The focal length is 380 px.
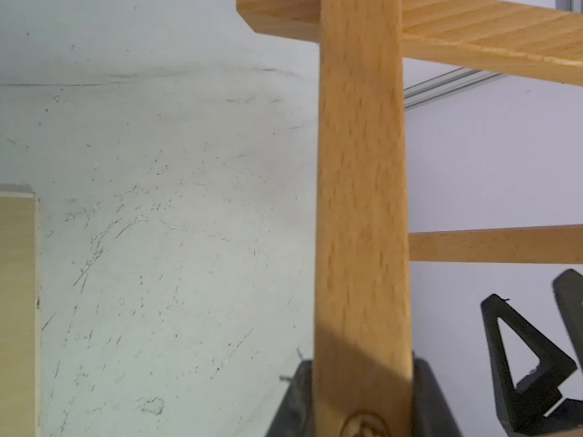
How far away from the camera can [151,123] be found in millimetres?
319

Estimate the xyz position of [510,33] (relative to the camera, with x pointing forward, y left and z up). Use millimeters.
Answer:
(107, -71, 56)

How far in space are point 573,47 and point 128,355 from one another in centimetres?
28.7

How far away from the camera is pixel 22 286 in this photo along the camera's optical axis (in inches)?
9.24

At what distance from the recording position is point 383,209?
0.084m

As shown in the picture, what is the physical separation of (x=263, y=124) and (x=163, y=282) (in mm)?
197

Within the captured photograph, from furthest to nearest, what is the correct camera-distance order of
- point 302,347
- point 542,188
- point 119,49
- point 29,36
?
point 542,188 > point 302,347 > point 119,49 > point 29,36

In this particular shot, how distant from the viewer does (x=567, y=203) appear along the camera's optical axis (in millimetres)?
552

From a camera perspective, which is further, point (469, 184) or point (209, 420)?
point (469, 184)

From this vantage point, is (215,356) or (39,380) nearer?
(39,380)

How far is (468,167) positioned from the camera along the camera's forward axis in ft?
2.160

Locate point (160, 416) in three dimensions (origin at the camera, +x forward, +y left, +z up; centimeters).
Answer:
(29.0, 7.9, -11.7)

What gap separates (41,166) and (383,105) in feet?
0.767

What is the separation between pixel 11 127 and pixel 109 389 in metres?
0.151

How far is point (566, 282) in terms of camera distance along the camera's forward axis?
0.185 m

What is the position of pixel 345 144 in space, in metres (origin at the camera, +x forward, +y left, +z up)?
(0.086, -0.013, 0.016)

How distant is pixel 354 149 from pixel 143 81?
0.279 metres

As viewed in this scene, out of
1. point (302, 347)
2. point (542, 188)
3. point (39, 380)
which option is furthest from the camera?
point (542, 188)

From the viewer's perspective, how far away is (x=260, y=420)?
35.8 cm

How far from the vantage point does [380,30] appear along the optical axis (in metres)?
0.088

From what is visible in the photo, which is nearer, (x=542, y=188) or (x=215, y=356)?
(x=215, y=356)

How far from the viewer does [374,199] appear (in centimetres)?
8.4
